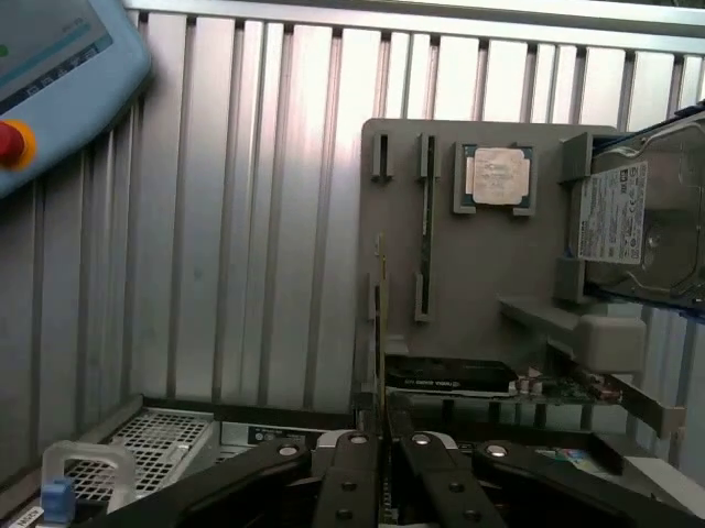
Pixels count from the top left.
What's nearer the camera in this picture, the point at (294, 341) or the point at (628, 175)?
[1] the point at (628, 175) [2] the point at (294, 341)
[1]

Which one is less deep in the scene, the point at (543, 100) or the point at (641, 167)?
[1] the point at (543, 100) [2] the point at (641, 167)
[2]

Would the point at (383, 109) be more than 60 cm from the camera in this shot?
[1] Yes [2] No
[2]

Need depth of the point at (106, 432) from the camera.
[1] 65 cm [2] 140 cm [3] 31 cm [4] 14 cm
[3]

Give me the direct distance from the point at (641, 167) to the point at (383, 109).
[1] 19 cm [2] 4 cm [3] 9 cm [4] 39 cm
[1]

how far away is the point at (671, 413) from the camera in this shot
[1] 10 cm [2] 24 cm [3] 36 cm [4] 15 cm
[2]

